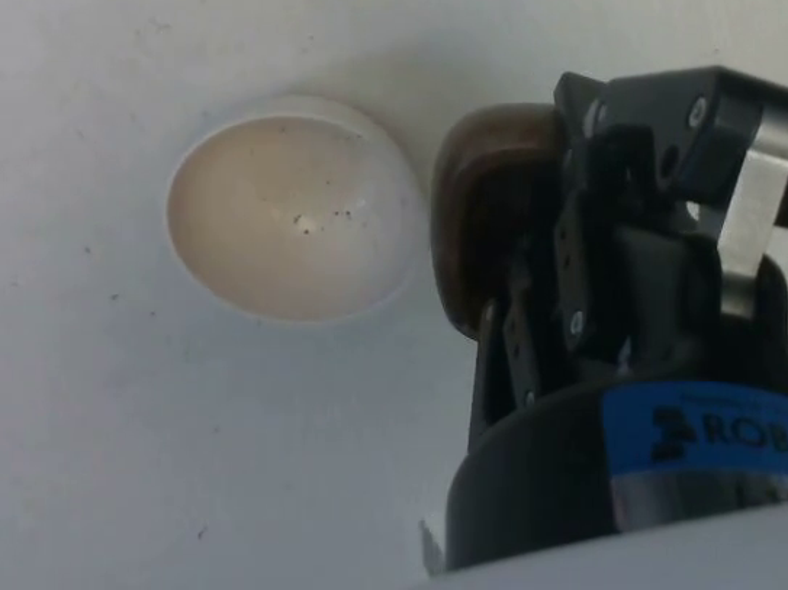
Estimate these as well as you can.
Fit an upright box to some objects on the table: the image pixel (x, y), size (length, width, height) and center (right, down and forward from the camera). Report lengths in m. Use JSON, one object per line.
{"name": "white bowl", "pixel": [298, 208], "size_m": [0.118, 0.109, 0.056], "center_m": [-0.045, -0.048, 0.426]}

